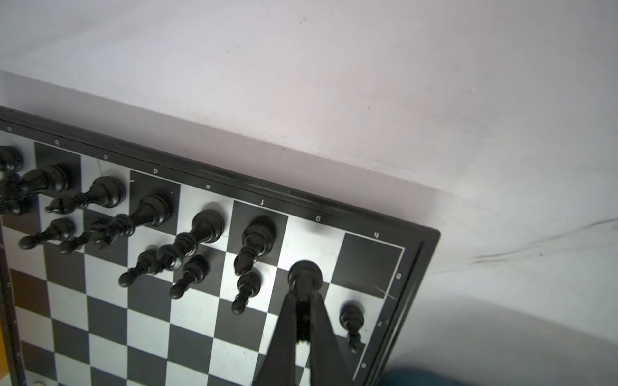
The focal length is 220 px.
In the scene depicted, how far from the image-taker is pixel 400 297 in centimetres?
13.6

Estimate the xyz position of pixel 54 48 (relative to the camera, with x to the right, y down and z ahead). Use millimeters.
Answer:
(-171, -87, 149)

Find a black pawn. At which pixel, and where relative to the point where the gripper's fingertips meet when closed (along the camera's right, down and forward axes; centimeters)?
(351, 317), offset (3.3, 2.9, 4.1)

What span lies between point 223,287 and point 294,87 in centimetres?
13.5

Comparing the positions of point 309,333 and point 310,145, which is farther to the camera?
point 310,145

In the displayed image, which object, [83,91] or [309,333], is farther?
[83,91]

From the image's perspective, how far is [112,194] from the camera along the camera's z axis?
5.37 inches

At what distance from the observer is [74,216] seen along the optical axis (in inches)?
6.05

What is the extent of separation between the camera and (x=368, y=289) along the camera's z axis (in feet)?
0.451

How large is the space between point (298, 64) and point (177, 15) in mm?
81

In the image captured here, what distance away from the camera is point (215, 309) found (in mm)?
157

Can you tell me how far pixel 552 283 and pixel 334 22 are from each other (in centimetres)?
20.9

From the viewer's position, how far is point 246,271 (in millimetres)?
108

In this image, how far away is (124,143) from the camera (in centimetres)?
13.5

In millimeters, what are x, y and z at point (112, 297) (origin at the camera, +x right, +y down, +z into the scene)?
(-145, 83, 167)

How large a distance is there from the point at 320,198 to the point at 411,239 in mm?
58

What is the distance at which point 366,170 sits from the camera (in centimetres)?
14.0

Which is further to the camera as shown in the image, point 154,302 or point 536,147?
point 154,302
